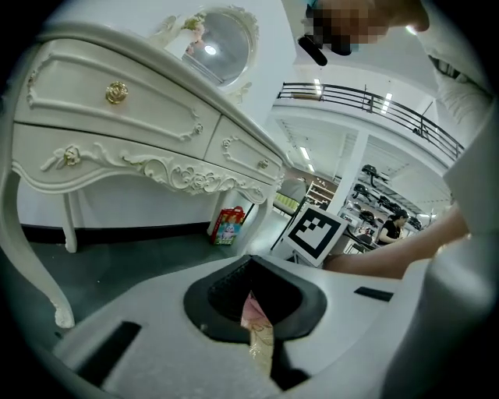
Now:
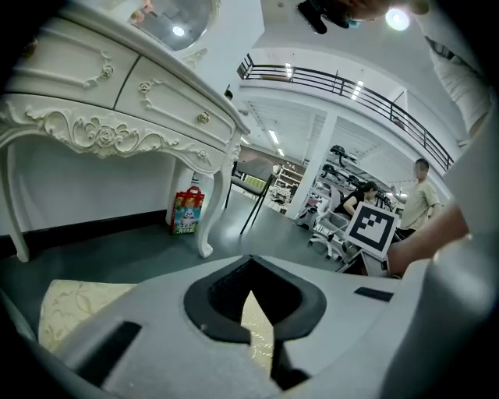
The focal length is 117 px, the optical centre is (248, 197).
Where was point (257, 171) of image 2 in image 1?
[290, 191]
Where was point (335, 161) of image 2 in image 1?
[367, 181]
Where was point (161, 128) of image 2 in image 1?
[235, 173]
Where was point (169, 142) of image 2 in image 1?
[239, 183]
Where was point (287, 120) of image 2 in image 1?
[318, 137]
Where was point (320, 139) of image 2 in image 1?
[351, 158]
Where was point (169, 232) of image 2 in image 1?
[210, 242]
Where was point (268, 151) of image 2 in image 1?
[298, 166]
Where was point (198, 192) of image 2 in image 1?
[241, 210]
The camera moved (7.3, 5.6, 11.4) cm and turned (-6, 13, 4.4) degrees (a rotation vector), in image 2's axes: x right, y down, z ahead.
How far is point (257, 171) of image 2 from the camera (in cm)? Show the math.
Same point in image 1: (290, 191)
Lens distortion: small
Corrected for the turn = (290, 191) rotated by (6, -13, -4.4) degrees = (261, 177)
Parallax in y = 177 - 171 = 6 px, too small to triangulate
Depth ≈ 137.7 cm
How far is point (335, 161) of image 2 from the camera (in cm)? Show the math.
Same point in image 1: (367, 181)
Lens distortion: too large to triangulate
Depth ≈ 204.1 cm
